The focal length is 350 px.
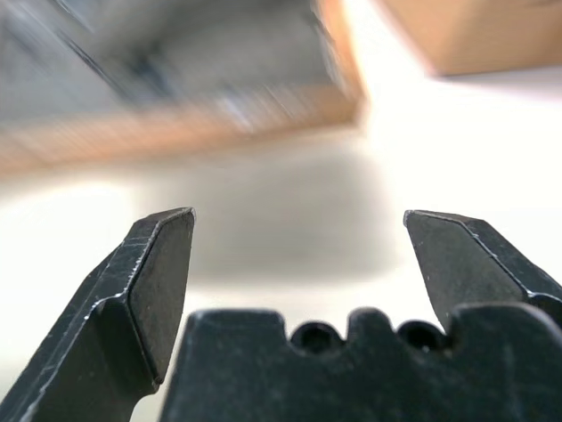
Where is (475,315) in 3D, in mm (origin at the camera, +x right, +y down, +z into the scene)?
(34, 18, 61)

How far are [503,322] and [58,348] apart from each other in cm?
7.2

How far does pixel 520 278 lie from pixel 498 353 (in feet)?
0.05

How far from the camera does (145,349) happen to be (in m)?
0.06

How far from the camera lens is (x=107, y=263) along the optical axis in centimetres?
6.7

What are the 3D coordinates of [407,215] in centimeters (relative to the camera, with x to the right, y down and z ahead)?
(3.9, 0.1, 10.7)

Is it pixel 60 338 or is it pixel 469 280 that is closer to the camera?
pixel 60 338

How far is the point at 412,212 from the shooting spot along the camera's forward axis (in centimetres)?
10.4

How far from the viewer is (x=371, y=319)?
0.204ft

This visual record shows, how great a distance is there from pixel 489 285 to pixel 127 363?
0.07m

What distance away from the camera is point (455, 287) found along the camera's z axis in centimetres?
8.0

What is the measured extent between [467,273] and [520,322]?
19mm

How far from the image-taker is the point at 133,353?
63 millimetres

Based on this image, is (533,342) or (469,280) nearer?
(533,342)

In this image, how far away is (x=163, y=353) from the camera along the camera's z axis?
72 mm

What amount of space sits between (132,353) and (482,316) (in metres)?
0.06

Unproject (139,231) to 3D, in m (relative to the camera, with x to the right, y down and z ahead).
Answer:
(-0.031, 0.004, 0.077)

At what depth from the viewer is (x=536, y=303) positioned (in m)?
0.06

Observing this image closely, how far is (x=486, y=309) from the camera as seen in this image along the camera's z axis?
61 millimetres
